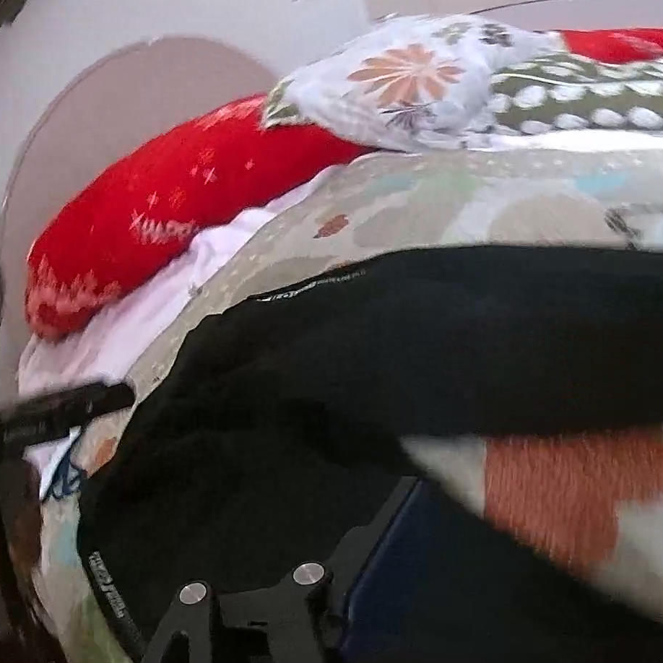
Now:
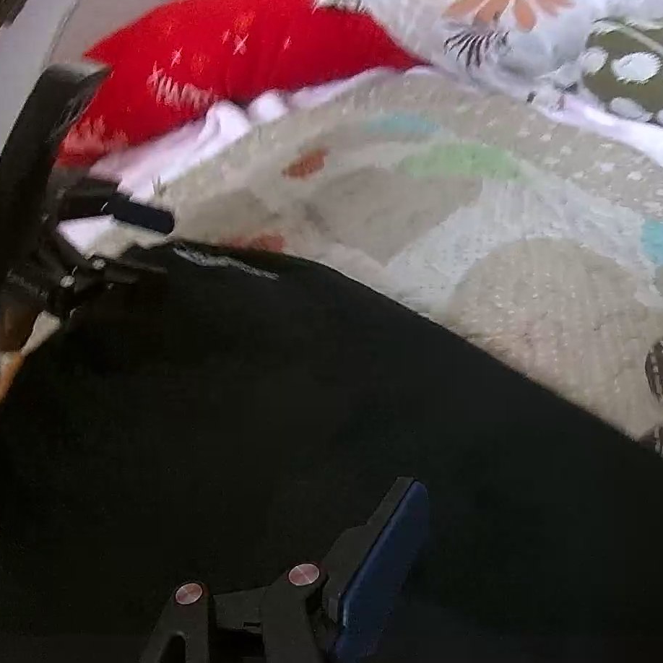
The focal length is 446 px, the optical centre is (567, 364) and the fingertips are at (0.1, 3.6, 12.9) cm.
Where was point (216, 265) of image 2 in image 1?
[302, 291]
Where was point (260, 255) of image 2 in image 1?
[341, 269]
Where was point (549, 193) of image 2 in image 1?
[512, 185]
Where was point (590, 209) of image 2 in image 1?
[541, 185]
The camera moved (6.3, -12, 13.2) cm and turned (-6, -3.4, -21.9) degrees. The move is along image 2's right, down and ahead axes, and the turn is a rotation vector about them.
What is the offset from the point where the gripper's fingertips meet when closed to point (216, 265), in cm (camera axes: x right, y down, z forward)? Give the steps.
Same point in image 1: (302, 291)
Lens distortion: too large to triangulate
Depth by eye: about 20.6 cm
Right of the camera: about -21.7 cm
Down from the camera: about -6.1 cm
Offset = (right, down, depth) - fingertips = (-21.7, -6.1, 20.6) - (0.1, 3.6, 12.9) = (-21.8, -9.7, 7.7) cm
Between the fingers? no
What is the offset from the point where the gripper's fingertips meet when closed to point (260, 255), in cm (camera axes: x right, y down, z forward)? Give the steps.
Same point in image 1: (341, 269)
Lens distortion: too large to triangulate
Depth by eye: about 21.5 cm
Right of the camera: about -18.5 cm
Down from the camera: about -6.6 cm
Offset = (right, down, depth) - fingertips = (-18.5, -6.6, 21.5) - (0.1, 3.6, 12.9) = (-18.6, -10.2, 8.6) cm
Between the fingers? no
